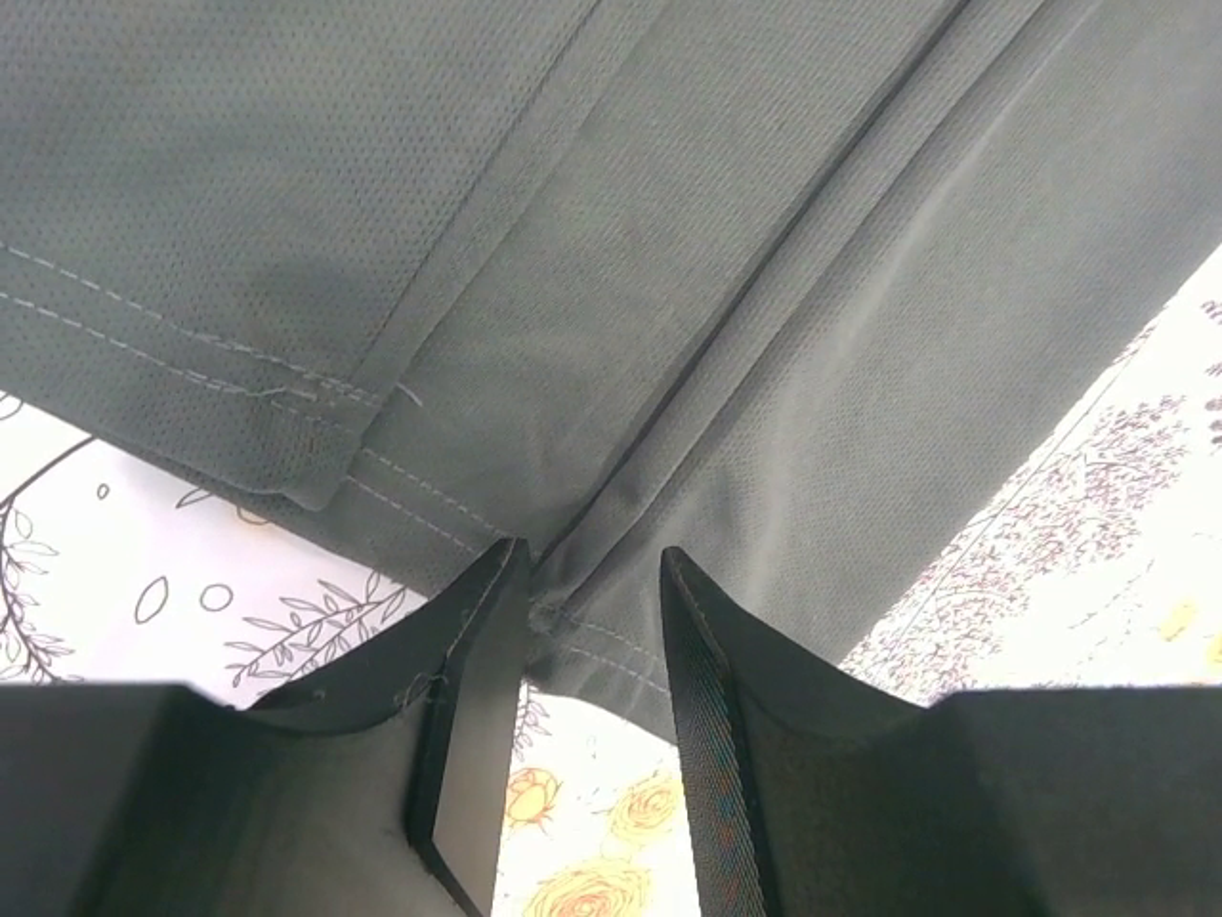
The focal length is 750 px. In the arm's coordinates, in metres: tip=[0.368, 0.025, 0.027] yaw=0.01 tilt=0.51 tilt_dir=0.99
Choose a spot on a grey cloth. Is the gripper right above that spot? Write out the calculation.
Grey cloth: at (608, 281)
Going straight down, the gripper lands at: (572, 523)
Gap right in the picture ≈ 0.009 m
Gap up in the picture ≈ 0.051 m
Picture right, in the arm's axes = (cos(yaw), sin(yaw)) = (cos(0.01), sin(0.01)) = (1.000, 0.010)
Picture up, in the arm's axes = (-sin(yaw), cos(yaw)) = (-0.010, 1.000)
Move = gap right × picture right + gap up × picture up = 0.009 × (1.000, 0.010) + 0.051 × (-0.010, 1.000) = (0.008, 0.051) m
Goal = tip + move = (0.368, 0.025) + (0.008, 0.051) = (0.376, 0.076) m
Length of the move = √(0.008² + 0.051²) = 0.052 m
Lined up (within 0.02 m)? 0.052 ≥ 0.02, so no
